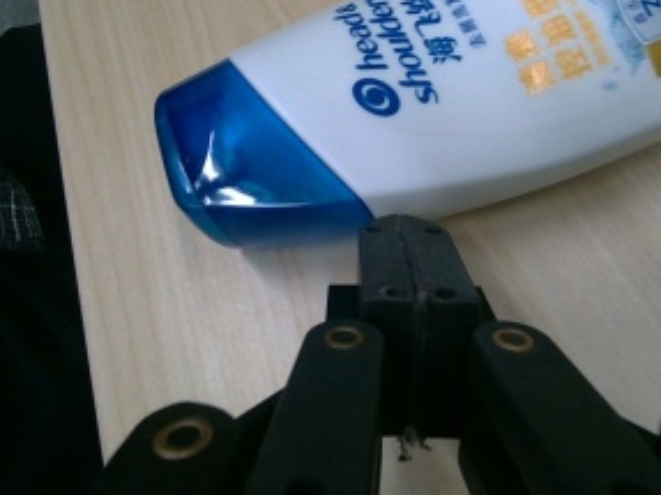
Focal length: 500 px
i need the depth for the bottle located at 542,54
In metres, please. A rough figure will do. 0.11 metres
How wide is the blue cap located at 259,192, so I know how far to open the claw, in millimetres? 30 millimetres
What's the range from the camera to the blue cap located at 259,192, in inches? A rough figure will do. 4 inches
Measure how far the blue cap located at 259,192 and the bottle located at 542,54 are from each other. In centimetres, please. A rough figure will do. 7 centimetres
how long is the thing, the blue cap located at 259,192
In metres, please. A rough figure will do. 0.05 metres
